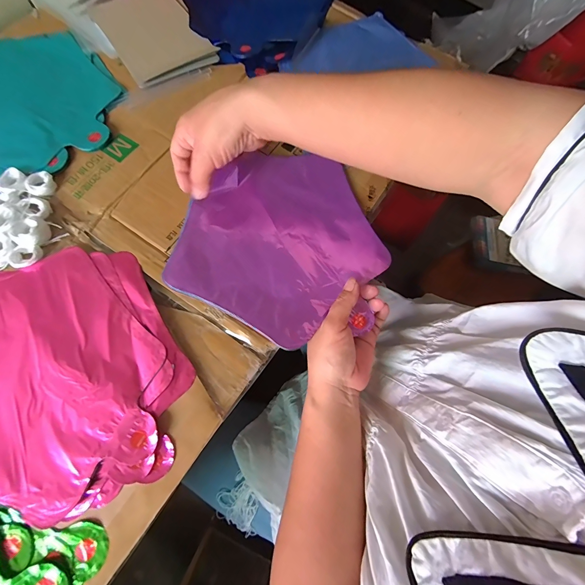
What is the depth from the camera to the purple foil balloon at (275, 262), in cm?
34.5
